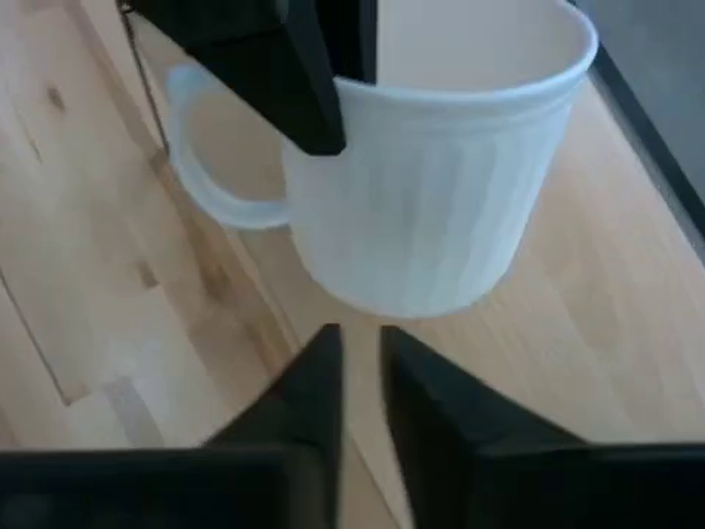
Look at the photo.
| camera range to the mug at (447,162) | 11.3 cm |
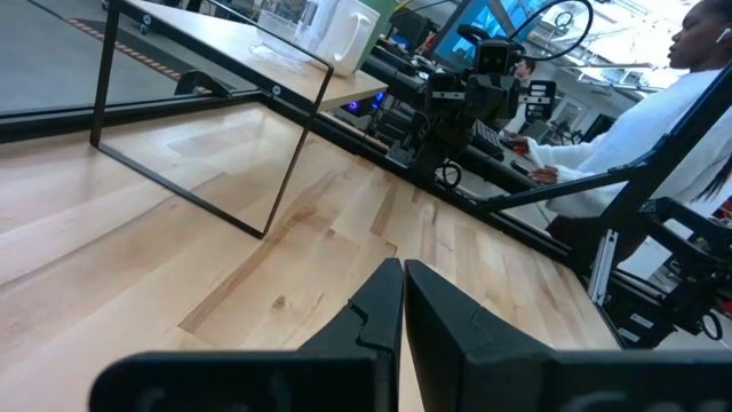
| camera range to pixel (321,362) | 3.5 cm |
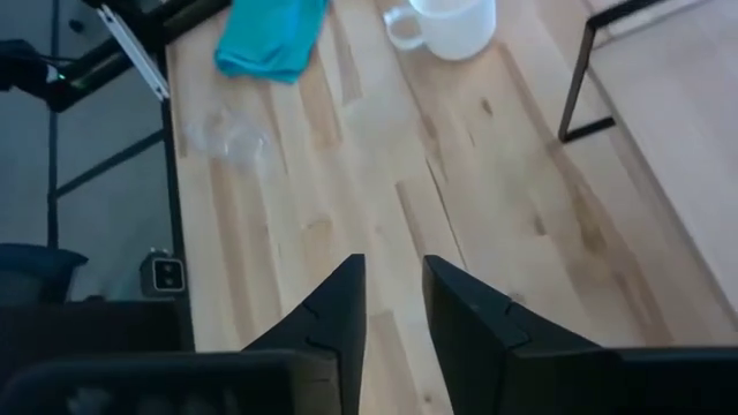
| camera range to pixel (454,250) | 39.8 cm |
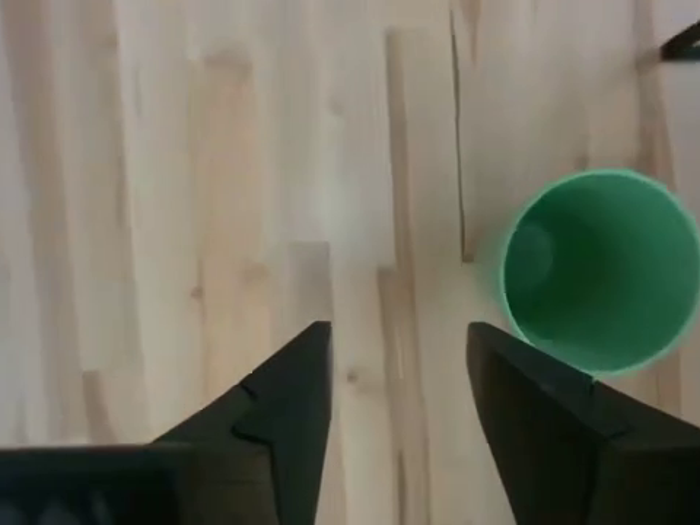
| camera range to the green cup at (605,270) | 26.4 cm |
